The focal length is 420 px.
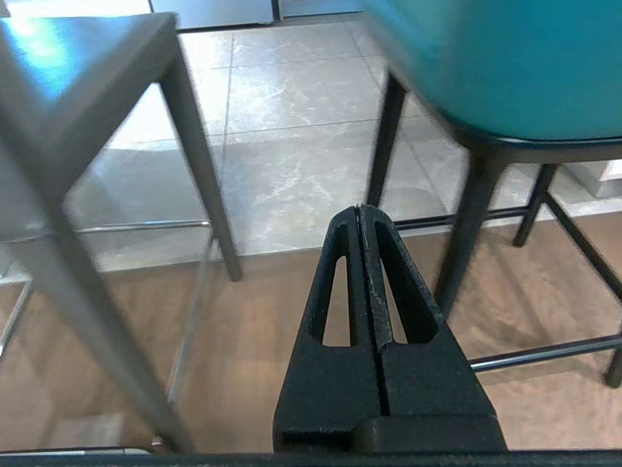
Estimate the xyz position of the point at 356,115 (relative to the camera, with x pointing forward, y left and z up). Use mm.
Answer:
(1550, -168, 436)

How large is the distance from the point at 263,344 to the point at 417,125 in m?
0.982

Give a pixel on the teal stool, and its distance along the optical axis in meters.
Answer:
[544, 64], 0.312 meters

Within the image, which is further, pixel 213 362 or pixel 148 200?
pixel 148 200

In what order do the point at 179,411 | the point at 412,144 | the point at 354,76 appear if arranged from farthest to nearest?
the point at 354,76 > the point at 412,144 > the point at 179,411

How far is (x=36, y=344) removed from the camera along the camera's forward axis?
90.7cm

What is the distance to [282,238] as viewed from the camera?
1.096m

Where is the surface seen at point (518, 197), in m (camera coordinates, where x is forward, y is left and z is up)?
(1.164, -0.588, 0.102)

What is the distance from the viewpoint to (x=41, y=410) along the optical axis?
0.799m

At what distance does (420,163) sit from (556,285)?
0.548m

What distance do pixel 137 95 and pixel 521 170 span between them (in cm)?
113.2

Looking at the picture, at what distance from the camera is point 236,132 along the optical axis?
1.502 meters

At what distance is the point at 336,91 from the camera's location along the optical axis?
170.2 cm

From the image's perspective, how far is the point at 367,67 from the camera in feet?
6.098

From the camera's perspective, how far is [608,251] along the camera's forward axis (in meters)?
0.993

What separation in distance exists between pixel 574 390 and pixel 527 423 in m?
0.123

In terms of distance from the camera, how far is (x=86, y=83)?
0.424 m

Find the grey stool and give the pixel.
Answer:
(8, 130)

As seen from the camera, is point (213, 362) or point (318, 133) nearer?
point (213, 362)
